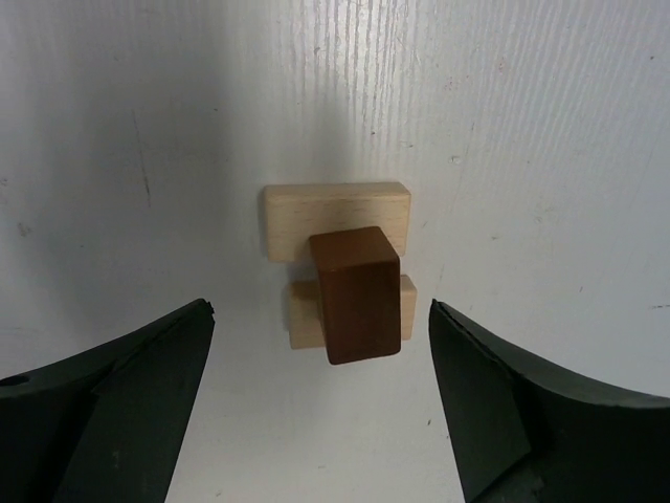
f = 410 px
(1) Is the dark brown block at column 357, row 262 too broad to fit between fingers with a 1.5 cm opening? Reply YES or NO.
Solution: YES
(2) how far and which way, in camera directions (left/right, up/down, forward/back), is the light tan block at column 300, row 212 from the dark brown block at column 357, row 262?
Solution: Left: 2.1 cm, up: 2.0 cm, forward: 1.9 cm
